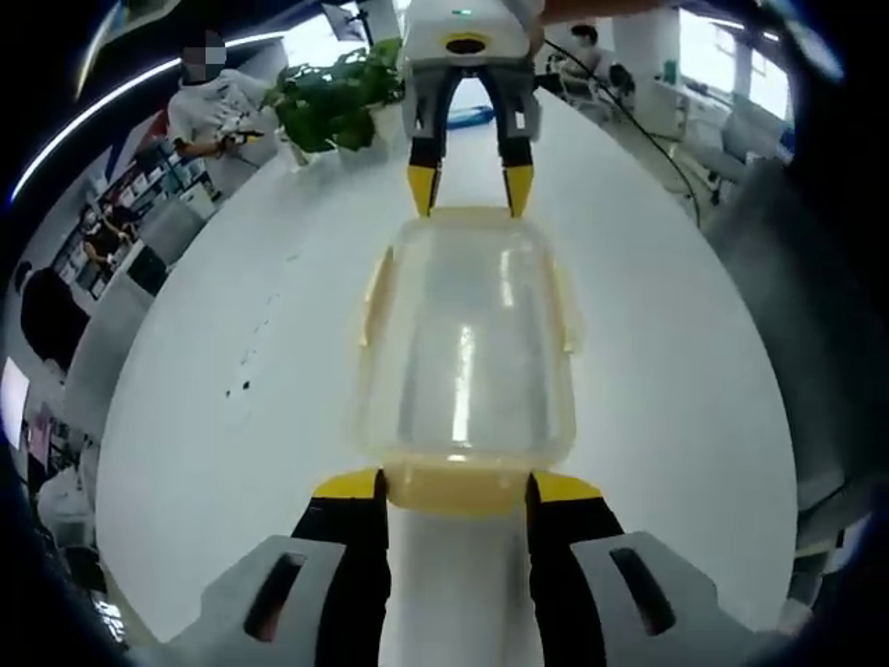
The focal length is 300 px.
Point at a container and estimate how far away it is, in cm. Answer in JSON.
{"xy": [464, 403], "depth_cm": 19.8}
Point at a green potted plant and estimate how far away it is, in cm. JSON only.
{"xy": [325, 104], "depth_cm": 39.9}
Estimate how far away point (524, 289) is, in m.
0.25
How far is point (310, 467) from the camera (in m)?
0.21
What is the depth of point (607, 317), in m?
0.25
